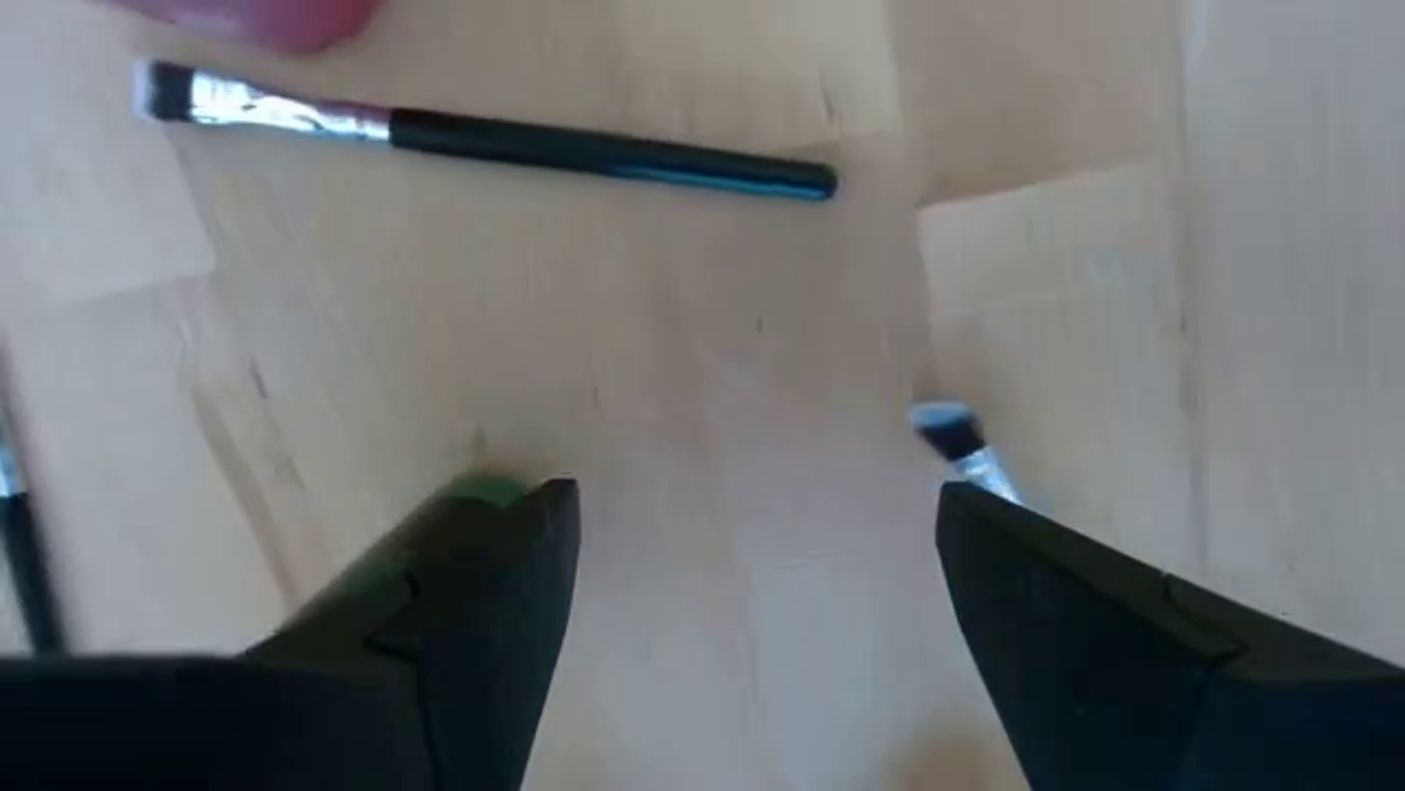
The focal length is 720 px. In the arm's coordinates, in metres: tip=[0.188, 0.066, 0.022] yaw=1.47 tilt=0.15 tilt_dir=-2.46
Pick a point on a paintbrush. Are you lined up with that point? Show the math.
Paintbrush: at (495, 139)
Going straight down, the gripper lands at: (772, 435)
Offset right in the picture ≈ -0.053 m
Offset up in the picture ≈ 0.057 m
Picture right, in the arm's axes = (cos(yaw), sin(yaw)) = (cos(1.47), sin(1.47)) = (0.101, 0.995)
Picture up, in the arm's axes = (-sin(yaw), cos(yaw)) = (-0.995, 0.101)
Move = offset right × picture right + offset up × picture up = -0.053 × (0.101, 0.995) + 0.057 × (-0.995, 0.101) = (-0.062, -0.047) m
New position = tip + move = (0.188, 0.066) + (-0.062, -0.047) = (0.126, 0.019) m
Distance to move = √((-0.062)² + (-0.047)²) = 0.078 m
Lined up (within 0.02 m)? 0.078 ≥ 0.02, so no
